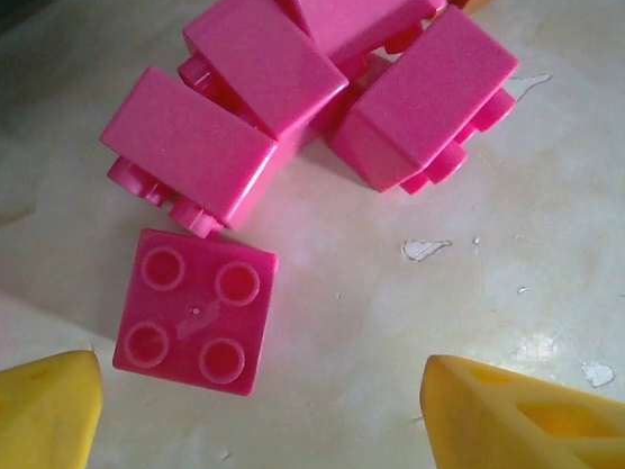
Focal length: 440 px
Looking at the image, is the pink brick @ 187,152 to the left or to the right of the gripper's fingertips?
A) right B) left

B

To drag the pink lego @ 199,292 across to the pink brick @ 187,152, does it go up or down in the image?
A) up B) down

A

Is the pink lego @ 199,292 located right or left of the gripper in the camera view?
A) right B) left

B

